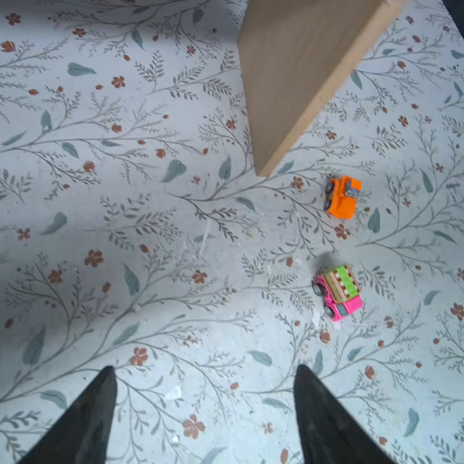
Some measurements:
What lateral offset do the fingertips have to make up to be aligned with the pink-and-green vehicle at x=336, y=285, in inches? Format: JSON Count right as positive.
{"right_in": 5.2}

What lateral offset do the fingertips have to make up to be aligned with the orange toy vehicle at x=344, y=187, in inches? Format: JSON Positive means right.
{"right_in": 6.5}

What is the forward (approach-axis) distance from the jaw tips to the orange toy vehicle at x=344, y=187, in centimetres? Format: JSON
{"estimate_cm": 22.6}

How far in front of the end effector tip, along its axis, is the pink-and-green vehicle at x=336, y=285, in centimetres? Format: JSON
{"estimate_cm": 14.4}

